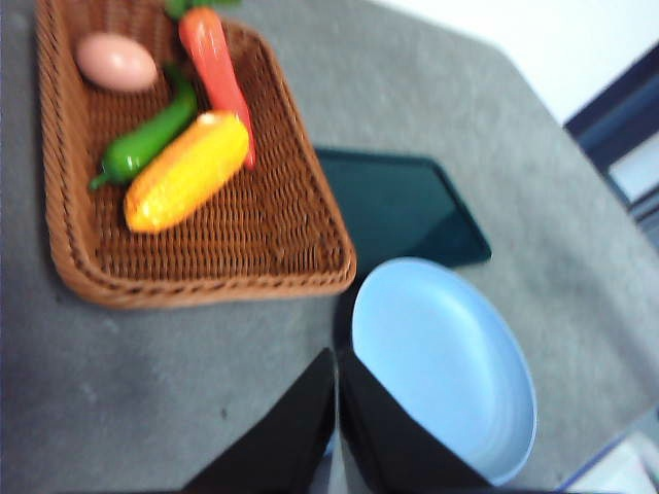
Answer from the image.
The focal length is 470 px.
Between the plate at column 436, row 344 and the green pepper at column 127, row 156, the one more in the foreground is the green pepper.
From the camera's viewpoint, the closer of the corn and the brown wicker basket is the corn.
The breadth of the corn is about 1.8 inches.
